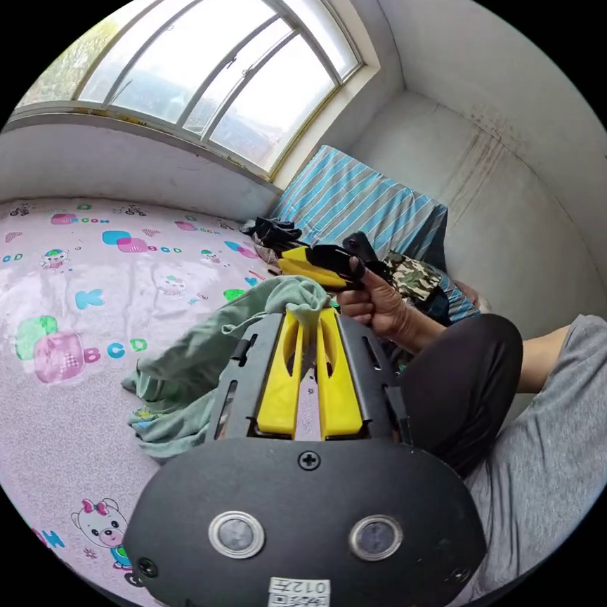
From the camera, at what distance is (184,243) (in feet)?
2.932

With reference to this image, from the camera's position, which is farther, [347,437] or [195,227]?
[195,227]

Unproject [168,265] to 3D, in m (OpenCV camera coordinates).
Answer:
(-0.546, -0.156, 0.685)

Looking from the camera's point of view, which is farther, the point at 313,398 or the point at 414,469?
the point at 313,398

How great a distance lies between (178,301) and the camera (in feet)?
1.915

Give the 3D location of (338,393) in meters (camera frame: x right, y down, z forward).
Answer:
(0.014, 0.035, 0.072)

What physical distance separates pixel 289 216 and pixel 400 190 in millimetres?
970

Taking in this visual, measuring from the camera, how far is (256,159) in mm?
1625

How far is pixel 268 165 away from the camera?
1.744 metres

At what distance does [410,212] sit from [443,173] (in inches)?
47.58

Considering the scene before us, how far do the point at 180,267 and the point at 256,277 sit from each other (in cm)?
41.1

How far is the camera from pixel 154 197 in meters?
0.991

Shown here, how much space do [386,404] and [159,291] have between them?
71.5 centimetres

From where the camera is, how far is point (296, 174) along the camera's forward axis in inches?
68.13

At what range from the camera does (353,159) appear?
56.25 inches

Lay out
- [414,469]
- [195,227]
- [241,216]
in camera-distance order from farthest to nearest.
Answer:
1. [241,216]
2. [195,227]
3. [414,469]

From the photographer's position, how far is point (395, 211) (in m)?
1.311

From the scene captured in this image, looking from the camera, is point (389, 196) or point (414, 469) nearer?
point (414, 469)

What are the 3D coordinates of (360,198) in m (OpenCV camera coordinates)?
(0.453, -0.836, 1.417)

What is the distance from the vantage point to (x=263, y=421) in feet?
0.203

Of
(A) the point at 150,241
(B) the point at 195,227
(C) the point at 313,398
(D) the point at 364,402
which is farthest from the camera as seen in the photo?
(B) the point at 195,227

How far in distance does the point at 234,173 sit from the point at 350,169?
3.126 ft

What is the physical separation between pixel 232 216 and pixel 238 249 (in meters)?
0.623
